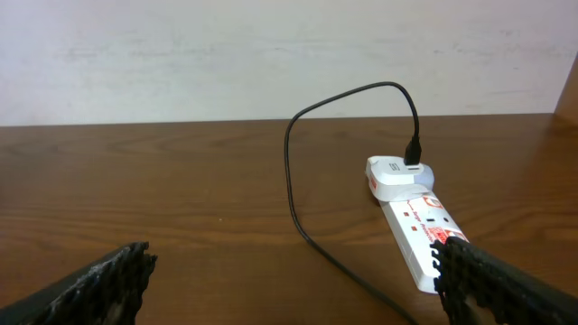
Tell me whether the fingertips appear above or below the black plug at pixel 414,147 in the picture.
below
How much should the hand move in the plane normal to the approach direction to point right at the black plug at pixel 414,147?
148mm to the right, 56mm down
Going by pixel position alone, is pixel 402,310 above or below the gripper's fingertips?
below
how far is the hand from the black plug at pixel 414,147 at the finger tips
approximately 293mm
